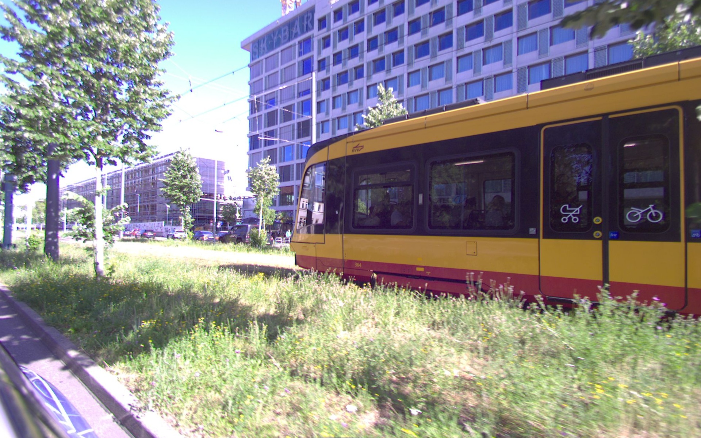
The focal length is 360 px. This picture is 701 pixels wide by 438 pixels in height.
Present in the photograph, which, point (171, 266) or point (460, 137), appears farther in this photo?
point (171, 266)

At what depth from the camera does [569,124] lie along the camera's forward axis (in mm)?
4922

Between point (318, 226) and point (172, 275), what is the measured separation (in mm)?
4916

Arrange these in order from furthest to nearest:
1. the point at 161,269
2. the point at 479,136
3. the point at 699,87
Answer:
the point at 161,269, the point at 479,136, the point at 699,87

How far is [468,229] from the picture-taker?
5.79 m

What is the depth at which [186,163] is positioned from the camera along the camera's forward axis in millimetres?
29654

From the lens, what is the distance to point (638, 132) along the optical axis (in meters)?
4.44

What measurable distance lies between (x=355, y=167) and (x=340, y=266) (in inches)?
78.3

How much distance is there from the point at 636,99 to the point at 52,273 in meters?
11.4

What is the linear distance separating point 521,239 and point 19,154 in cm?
1902

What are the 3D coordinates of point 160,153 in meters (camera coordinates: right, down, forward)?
(-4.36, -1.48, 8.57)

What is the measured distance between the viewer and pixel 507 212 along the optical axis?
582 centimetres

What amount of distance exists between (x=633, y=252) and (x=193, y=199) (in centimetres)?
2976

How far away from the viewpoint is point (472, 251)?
18.7 feet

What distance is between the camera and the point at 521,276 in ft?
17.3

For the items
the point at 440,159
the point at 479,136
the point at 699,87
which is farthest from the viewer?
the point at 440,159

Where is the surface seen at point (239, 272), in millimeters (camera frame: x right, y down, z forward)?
(-3183, 1594, 11001)

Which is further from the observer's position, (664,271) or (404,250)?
(404,250)

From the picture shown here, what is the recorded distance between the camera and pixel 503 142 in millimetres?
5418

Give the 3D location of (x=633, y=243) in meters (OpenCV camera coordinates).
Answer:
(3.51, 0.31, 4.43)

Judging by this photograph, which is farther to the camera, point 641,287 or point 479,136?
point 479,136

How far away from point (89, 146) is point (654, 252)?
9.97m

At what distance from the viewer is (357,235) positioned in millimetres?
7226
